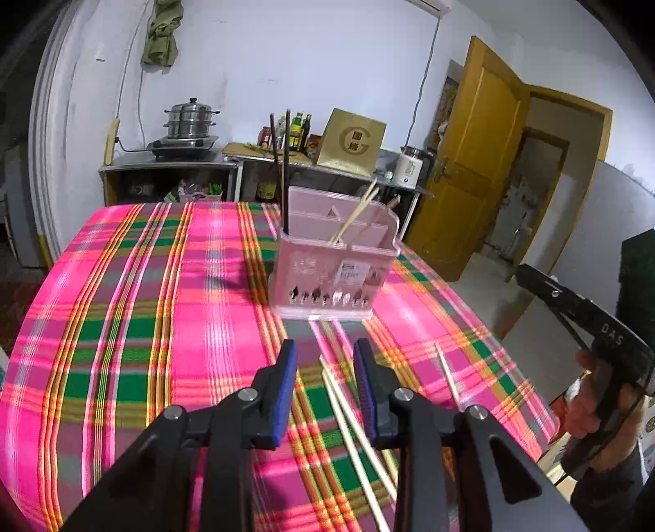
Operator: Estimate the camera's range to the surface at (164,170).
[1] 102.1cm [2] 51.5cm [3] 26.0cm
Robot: [1]
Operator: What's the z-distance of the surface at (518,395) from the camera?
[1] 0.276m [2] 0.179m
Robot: [1]
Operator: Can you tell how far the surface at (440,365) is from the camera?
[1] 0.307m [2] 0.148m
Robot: [1]
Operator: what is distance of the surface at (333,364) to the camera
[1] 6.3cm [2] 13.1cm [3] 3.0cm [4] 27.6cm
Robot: [4]
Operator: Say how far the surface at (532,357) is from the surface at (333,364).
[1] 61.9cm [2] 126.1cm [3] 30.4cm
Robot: [2]
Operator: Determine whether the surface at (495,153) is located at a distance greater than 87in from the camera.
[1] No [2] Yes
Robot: [1]
